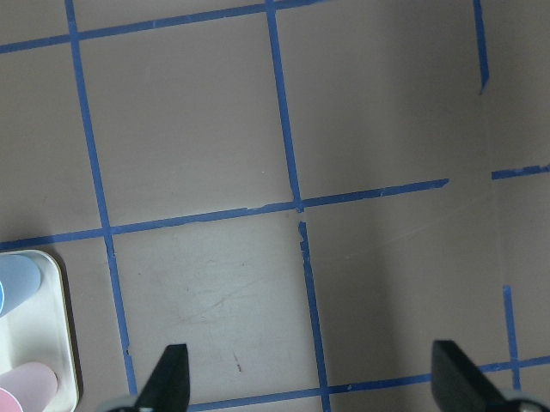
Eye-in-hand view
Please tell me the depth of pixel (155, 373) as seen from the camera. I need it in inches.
The depth is 4.6 in.
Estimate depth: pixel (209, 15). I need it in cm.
Roughly 47.6 cm.
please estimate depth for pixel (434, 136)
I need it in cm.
Its depth is about 48.6 cm.
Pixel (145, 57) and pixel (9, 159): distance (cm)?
Around 21.1 cm.
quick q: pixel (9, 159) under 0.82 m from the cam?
yep
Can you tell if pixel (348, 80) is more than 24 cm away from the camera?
yep
